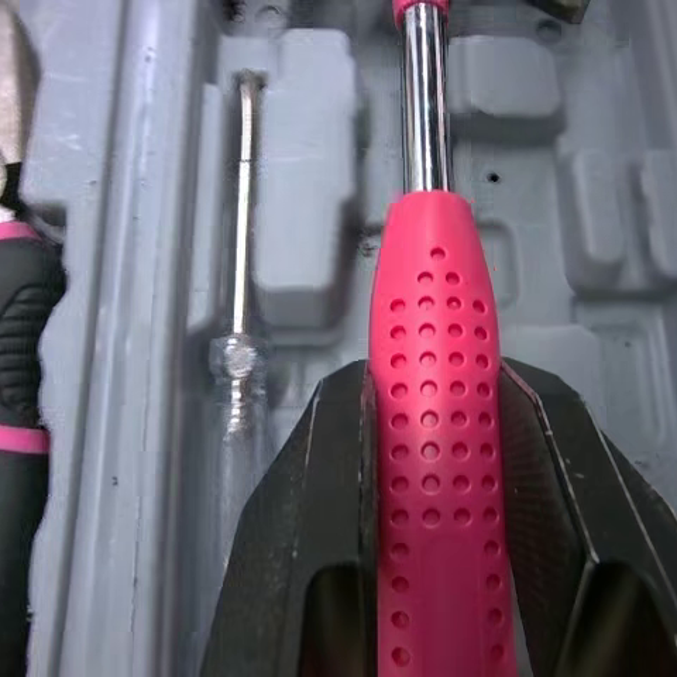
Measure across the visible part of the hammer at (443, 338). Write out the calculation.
Physical span ≈ 2.1 cm
Endpoints: (370, 341), (499, 336)
Span in the image = √((499 − 370)² + (341 − 336)²) = 129 px
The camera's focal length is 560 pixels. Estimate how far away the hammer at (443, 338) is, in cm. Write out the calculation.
Depth = focal length × physical span / span in the image = 560 × 2.1 / 129 = 9.1 cm
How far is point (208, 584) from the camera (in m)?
0.09
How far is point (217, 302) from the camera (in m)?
0.10
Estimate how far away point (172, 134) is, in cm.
10.0
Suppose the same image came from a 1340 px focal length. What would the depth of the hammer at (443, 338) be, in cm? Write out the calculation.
Depth = focal length × physical span / span in the image = 1340 × 2.1 / 129 = 21.8 cm
